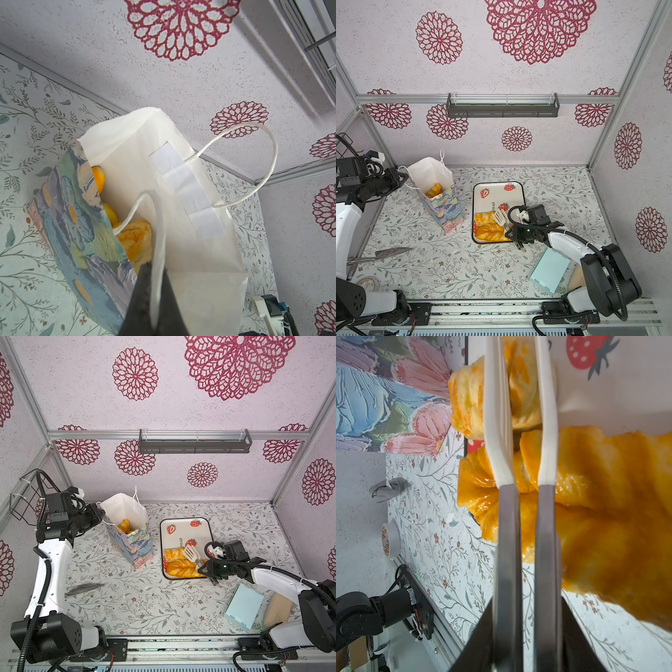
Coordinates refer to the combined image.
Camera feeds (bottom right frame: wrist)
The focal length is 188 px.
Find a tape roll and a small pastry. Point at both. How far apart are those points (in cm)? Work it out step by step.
Tape roll: pixel (389, 536), depth ≈ 49.6 cm
Small pastry: pixel (523, 394), depth ≈ 12.3 cm
Gap in the image plane ≈ 39.7 cm
Depth gap = 49.6 - 12.3 = 37.3 cm
Straight-line distance = √(gap in the image plane² + depth gap²) = √(39.7² + 37.3²) = 54.5 cm
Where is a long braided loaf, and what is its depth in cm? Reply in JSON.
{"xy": [639, 510], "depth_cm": 8.8}
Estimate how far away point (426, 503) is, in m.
0.361
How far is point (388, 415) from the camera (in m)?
0.221
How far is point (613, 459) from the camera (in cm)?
9.5
